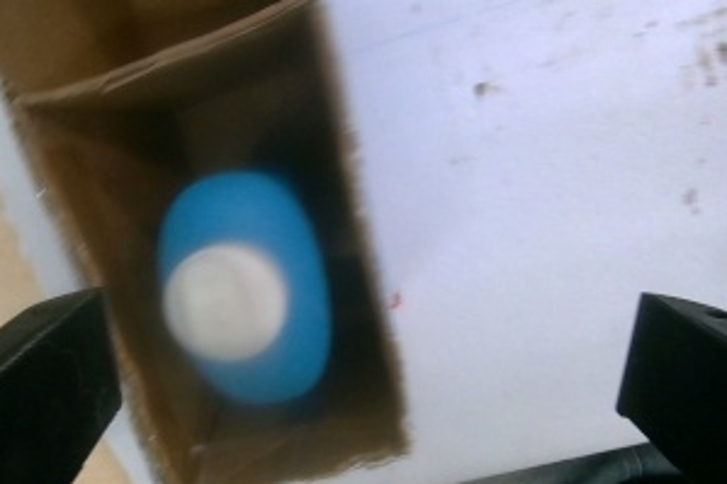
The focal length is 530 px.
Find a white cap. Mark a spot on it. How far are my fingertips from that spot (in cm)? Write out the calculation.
Where the fingertips would meet: pixel (359, 327), depth ≈ 11.4 cm
White cap: pixel (224, 293), depth ≈ 13.6 cm
Forward = object depth - fingertip depth = 13.6 - 11.4 = 2.2 cm
Right of the fingertips ≈ -3.3 cm
Down from the fingertips ≈ -0.7 cm
Straight-line distance = √(forward² + right² + down²) = √(2.2² + (-3.3)² + (-0.7)²) = 4.0 cm
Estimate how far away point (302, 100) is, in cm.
30.8
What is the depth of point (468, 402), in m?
0.361
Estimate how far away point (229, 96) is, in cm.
30.8
